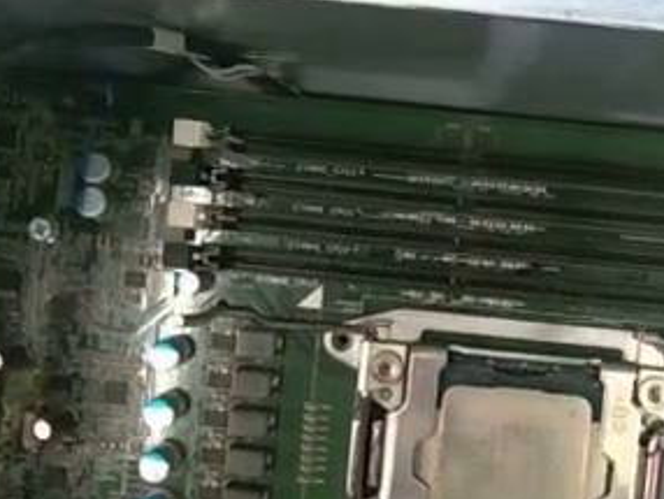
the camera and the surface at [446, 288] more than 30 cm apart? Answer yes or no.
No.
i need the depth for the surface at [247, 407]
24.3 cm.
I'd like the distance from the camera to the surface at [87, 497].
25.2 cm.
